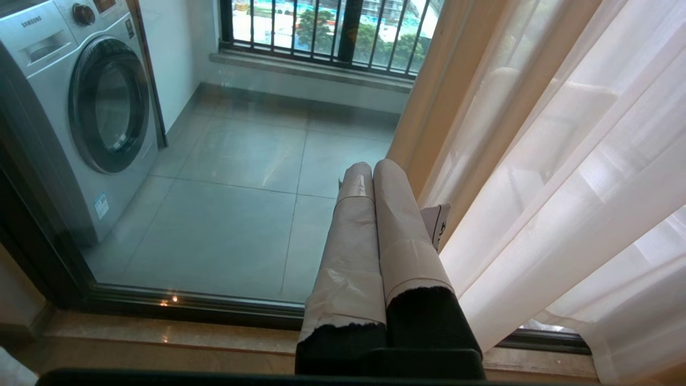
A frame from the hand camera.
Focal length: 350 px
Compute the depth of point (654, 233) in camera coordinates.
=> approx. 0.828 m
